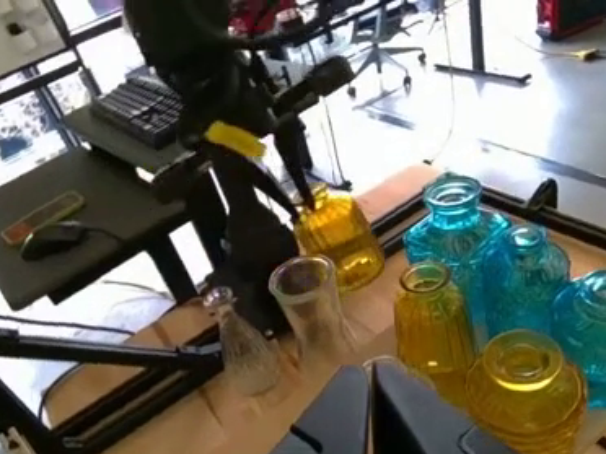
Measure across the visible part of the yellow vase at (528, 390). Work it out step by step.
Physical span ≈ 6.8 cm
Endpoints: (481, 359), (578, 424)
Span in pixels = √((578 − 481)² + (424 − 359)²) = 117 px
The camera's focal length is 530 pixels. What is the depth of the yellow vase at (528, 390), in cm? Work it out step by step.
Distance = focal length × physical span ÷ span in pixels = 530 × 6.8 ÷ 117 = 30.8 cm
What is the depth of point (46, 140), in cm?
301.2
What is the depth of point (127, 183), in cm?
112.1
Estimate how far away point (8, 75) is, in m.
2.642
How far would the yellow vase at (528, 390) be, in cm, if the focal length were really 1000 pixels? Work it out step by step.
Distance = focal length × physical span ÷ span in pixels = 1000 × 6.8 ÷ 117 = 58.1 cm
